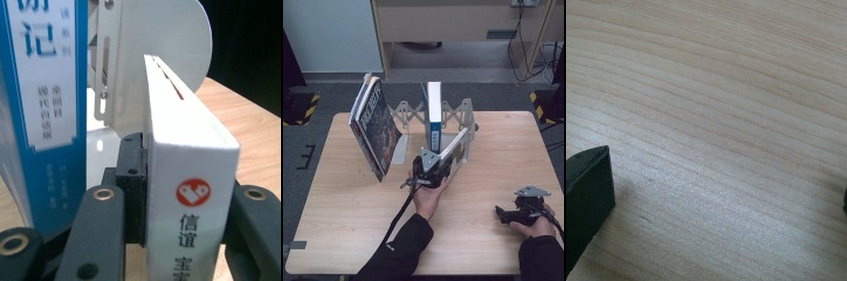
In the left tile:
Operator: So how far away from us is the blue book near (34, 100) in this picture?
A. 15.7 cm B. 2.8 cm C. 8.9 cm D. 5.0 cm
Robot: C
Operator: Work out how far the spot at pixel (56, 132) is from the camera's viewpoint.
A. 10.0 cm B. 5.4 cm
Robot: A
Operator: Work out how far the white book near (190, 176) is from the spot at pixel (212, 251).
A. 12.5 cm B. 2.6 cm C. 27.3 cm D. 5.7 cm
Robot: B
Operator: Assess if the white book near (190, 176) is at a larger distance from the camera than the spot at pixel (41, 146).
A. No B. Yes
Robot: A
